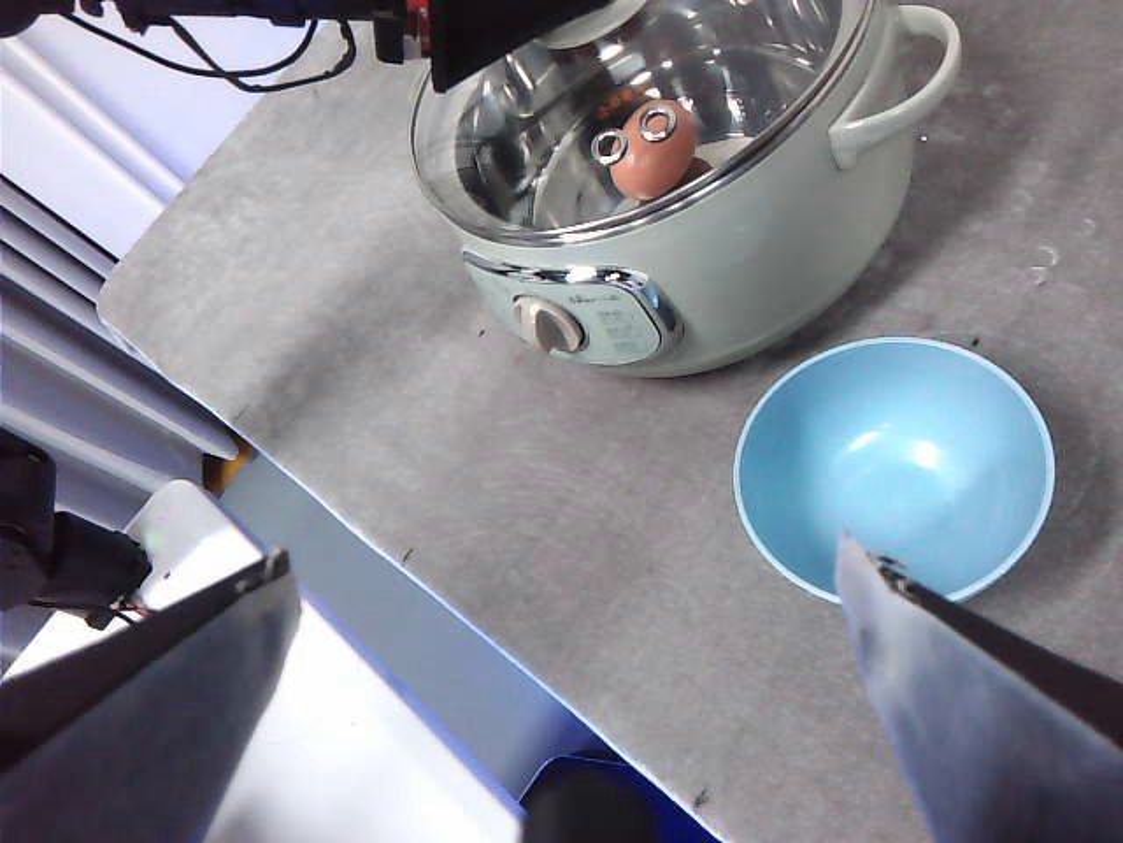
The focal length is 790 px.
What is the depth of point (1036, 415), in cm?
30.4
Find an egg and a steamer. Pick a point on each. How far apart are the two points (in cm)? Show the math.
Egg: pixel (653, 153), depth: about 42.2 cm
Steamer: pixel (702, 264), depth: about 34.8 cm
Gap in the image plane: about 7.5 cm
Depth gap = 42.2 - 34.8 = 7.4 cm
Distance = sqrt(gap in the image plane^2 + depth gap^2) = sqrt(7.5^2 + 7.4^2) = 10.5 cm
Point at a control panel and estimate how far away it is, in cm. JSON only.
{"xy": [571, 317], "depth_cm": 38.0}
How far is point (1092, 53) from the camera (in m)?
0.43
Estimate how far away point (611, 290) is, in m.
0.36
